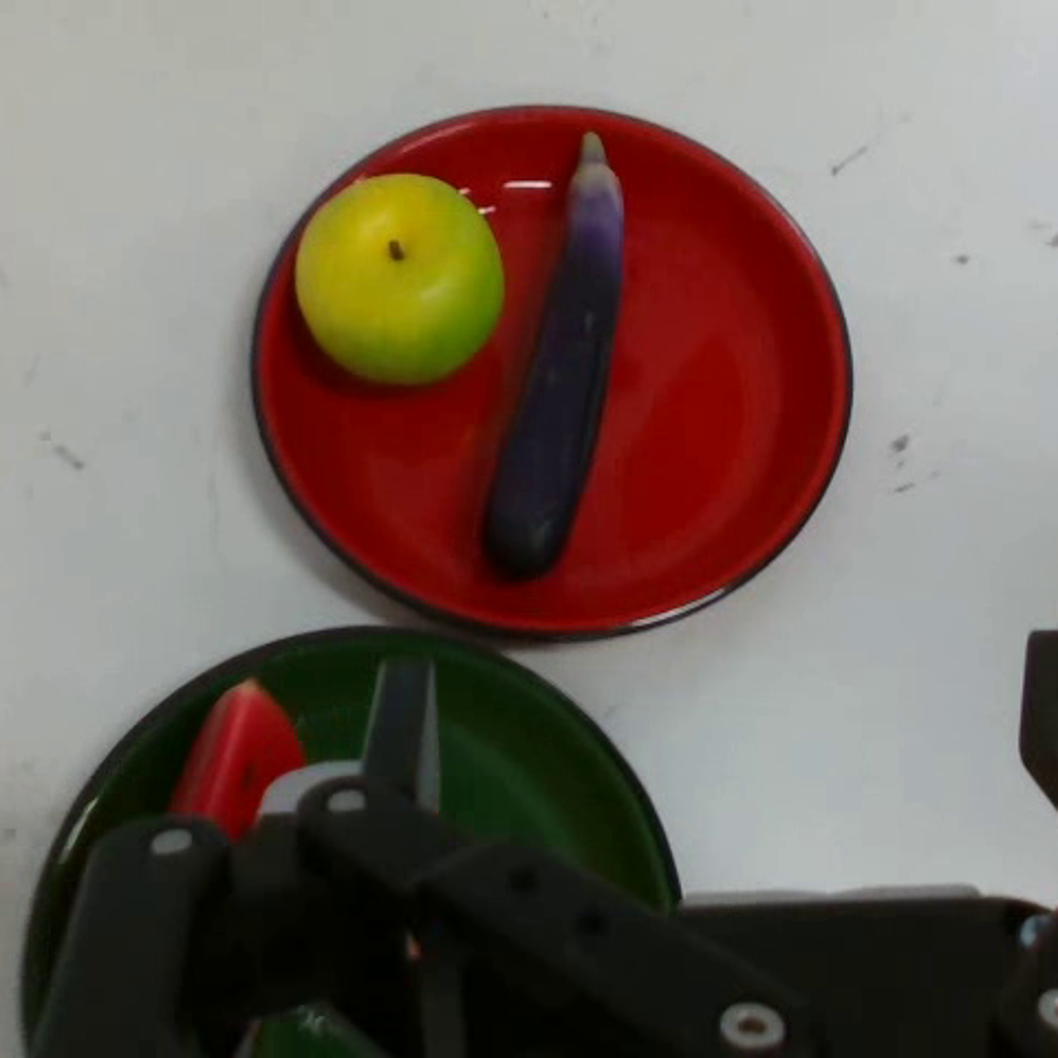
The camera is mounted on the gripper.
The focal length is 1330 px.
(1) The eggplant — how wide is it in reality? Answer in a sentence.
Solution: From the image, the width of the eggplant is estimated at 30 mm.
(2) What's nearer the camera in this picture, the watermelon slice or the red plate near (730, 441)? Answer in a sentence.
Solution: For the watermelon slice versus the red plate near (730, 441), closer to the camera is the watermelon slice.
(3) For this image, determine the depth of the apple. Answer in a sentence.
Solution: The depth of the apple is 504 mm.
